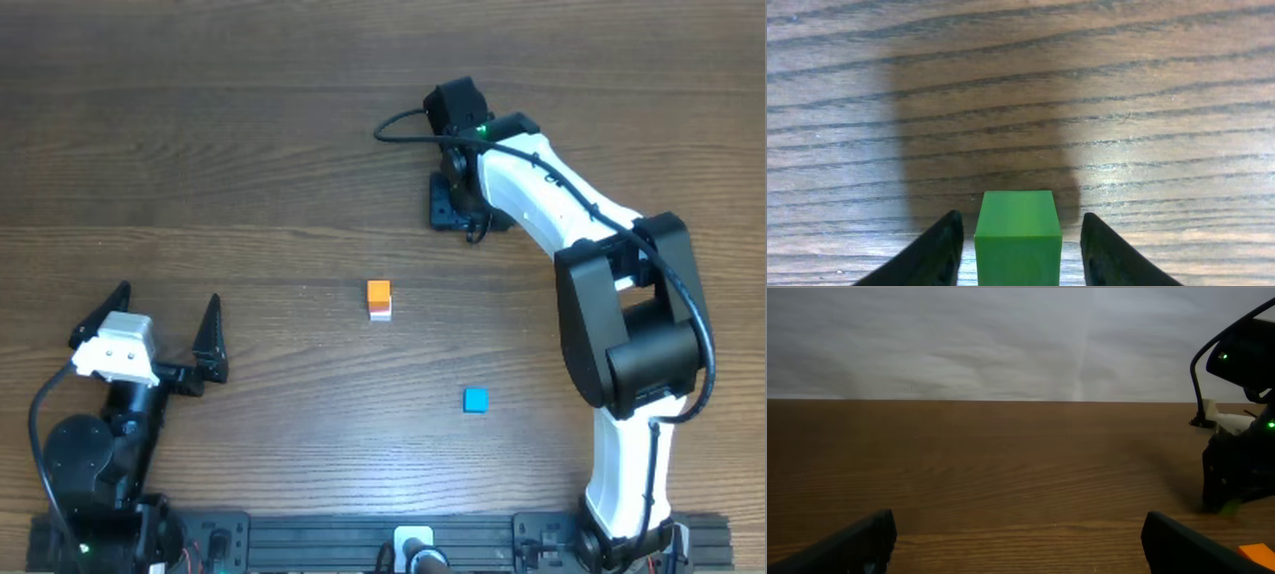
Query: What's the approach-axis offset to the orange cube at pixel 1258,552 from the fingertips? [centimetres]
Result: About 7.7 centimeters, forward only.
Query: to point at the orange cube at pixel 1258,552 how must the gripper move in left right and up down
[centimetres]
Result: Just 19.4 centimeters to the right and 10.5 centimeters down.
